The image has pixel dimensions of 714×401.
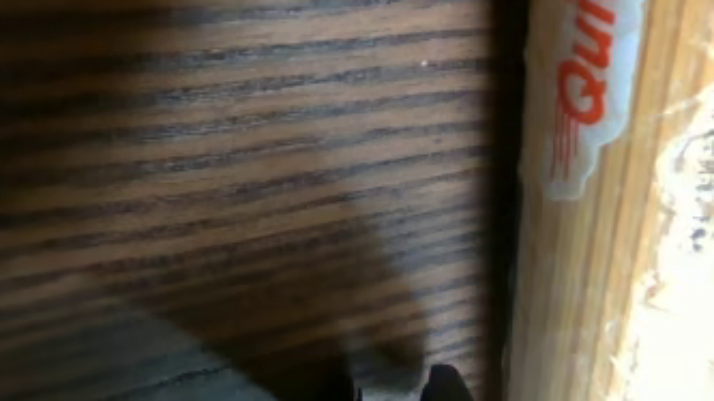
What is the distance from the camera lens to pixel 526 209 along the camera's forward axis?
0.255 feet

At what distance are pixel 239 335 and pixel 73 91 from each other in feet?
0.118

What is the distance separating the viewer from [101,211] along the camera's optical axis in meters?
0.071

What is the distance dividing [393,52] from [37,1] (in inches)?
1.36

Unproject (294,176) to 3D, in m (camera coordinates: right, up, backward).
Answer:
(-0.007, 0.003, -0.077)

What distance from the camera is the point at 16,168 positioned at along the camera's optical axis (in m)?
0.066

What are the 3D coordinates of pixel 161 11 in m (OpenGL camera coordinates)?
(-0.018, 0.017, -0.063)

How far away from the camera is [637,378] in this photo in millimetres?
79

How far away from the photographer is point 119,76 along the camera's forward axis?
2.56 inches

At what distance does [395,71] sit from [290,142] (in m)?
0.014

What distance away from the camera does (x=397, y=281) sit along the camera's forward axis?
0.091m

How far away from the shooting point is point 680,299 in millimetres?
72

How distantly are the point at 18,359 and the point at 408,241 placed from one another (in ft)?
0.151

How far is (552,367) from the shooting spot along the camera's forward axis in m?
0.082

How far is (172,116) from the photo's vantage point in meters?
0.069

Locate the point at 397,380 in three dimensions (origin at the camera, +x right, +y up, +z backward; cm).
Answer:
(0.6, -2.5, -10.0)

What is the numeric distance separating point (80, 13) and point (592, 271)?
0.055 m

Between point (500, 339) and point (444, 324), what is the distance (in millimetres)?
11
